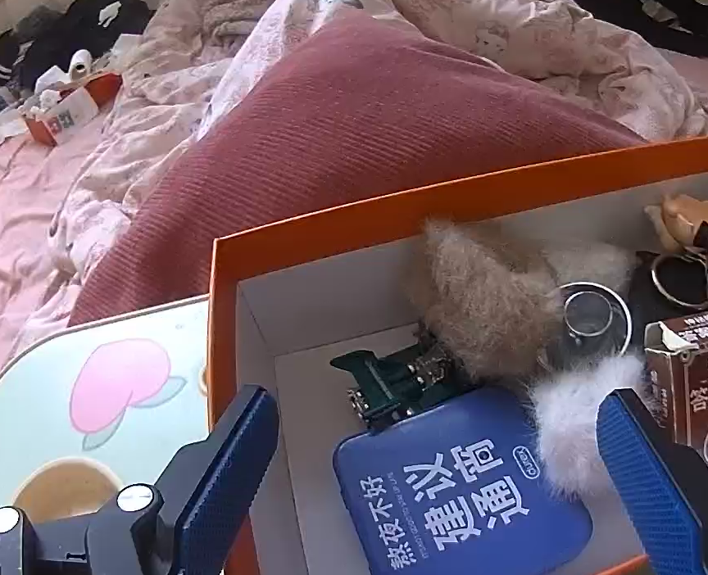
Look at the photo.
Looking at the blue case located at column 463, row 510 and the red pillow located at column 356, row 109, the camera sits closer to the blue case.
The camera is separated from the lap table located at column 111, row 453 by 0.185 m.
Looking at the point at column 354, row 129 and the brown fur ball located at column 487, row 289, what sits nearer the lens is the brown fur ball located at column 487, row 289.
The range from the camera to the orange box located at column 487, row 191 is 0.183 m.
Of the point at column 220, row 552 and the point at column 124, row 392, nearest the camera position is the point at column 220, row 552.
